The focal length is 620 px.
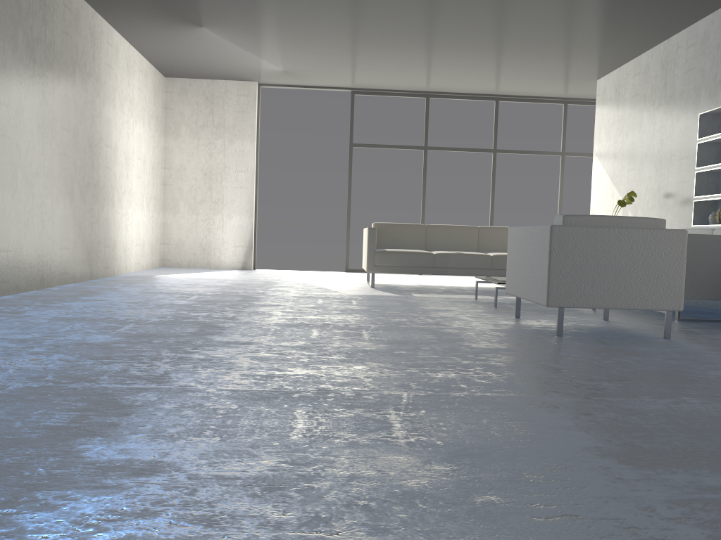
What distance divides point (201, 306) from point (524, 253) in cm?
210

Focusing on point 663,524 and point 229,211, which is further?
point 229,211

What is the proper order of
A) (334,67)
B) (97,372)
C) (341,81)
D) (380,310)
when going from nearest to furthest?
1. (97,372)
2. (380,310)
3. (334,67)
4. (341,81)

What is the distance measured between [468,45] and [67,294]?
449 centimetres

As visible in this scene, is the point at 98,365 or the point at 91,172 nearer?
the point at 98,365

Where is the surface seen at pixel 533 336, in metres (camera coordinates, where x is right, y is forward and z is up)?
(0.91, 3.30, -0.35)

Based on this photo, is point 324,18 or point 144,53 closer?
point 324,18

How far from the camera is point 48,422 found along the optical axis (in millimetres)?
1576

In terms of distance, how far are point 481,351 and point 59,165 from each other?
3987mm

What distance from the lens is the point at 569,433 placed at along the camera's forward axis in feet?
5.36

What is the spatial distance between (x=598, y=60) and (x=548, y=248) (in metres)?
4.39

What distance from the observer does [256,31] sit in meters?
6.22

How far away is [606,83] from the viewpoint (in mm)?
7338

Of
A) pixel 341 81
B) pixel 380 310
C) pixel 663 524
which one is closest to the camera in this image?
pixel 663 524

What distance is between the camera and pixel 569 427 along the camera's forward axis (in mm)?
1682

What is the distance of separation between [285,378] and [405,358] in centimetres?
62

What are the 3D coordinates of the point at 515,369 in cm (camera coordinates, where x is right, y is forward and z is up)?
(60, 243, -39)

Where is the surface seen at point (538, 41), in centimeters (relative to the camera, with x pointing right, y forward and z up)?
(177, 620, 228)

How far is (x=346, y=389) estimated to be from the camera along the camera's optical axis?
2.01 meters

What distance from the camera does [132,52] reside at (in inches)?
269

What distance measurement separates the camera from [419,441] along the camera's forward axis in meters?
1.52

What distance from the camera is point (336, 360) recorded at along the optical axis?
249 cm

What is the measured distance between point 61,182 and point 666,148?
548 cm
